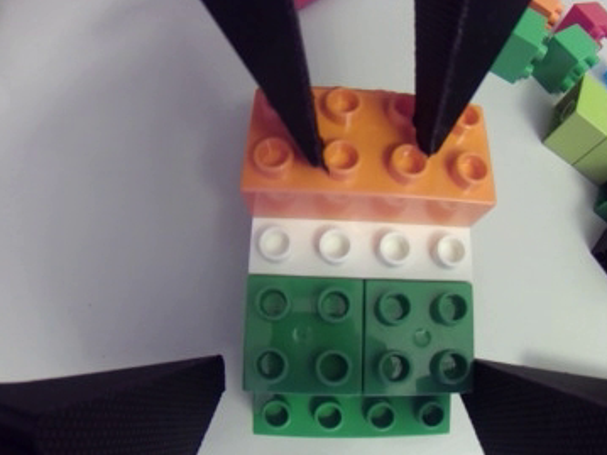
Query: In a mirror-image copy of this picture, where would the green brick at column 420, row 312 be relative to the small white brick at column 300, row 246: right or left?
Result: Left
Query: Sliding the camera sideways to centre the green brick at column 420, row 312, which way should it move, right or left?
Result: Right
Query: Suppose the image is mirrored top-to-bottom; is the orange brick at column 389, row 185 then positioned higher in it than the green brick at column 420, row 312?
Result: No
Query: A caption banner slides in from one edge of the photo. From which edge, bottom or top, must it come to cover the orange brick at column 389, row 185 before the green brick at column 420, row 312?
Result: Top
